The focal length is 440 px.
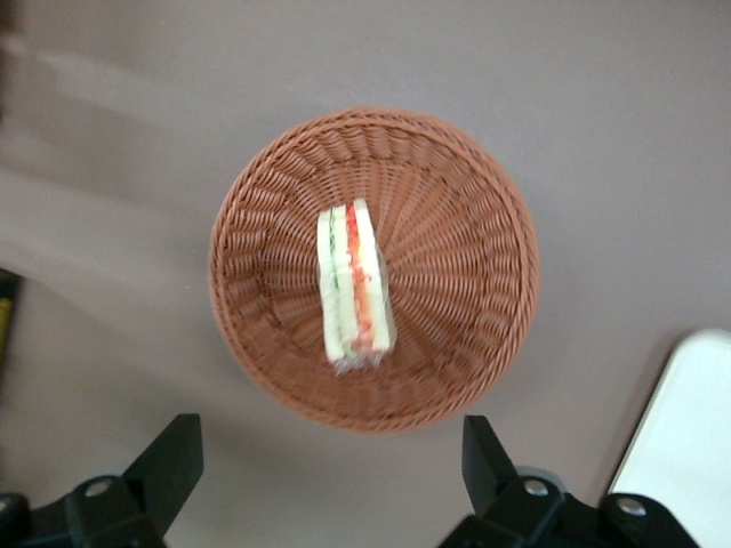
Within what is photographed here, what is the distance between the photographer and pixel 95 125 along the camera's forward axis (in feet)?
1.442

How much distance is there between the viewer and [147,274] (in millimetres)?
463

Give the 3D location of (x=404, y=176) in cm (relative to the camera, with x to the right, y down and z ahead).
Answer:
(3.4, -9.8, 42.1)

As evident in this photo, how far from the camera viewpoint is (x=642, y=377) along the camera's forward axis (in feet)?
1.483

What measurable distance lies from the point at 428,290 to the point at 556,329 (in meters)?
0.139

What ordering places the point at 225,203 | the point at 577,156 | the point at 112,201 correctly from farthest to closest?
1. the point at 112,201
2. the point at 577,156
3. the point at 225,203

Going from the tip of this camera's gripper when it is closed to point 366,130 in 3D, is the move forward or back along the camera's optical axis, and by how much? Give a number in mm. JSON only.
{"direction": "forward", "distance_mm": 221}

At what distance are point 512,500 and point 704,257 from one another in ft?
1.471

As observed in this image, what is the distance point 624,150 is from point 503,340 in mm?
216

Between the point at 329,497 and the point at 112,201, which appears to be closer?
the point at 112,201

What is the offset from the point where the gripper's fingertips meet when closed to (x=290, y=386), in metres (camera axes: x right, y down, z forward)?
(-0.063, 0.051, 0.265)

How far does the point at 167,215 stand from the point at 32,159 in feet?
0.486

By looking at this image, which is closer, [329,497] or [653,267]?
[653,267]

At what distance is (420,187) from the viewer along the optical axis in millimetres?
422

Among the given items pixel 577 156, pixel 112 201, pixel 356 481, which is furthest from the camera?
pixel 356 481

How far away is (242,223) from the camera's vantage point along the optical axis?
16.07 inches

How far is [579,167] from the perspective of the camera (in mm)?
421

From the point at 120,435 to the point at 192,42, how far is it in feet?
1.392

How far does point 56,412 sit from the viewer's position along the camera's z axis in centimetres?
49.6

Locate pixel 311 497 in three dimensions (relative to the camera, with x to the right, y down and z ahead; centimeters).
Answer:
(-6.5, 24.5, 49.6)

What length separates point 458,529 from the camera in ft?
0.275

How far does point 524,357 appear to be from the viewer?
456 mm

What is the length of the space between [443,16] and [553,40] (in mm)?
103

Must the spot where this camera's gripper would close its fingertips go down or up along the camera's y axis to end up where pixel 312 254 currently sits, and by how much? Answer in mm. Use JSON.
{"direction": "up", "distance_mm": 78}

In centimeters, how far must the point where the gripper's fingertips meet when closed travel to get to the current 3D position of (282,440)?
35.6

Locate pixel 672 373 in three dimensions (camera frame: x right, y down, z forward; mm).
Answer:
(307, 95, 444)

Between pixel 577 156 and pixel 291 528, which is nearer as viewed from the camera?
pixel 577 156
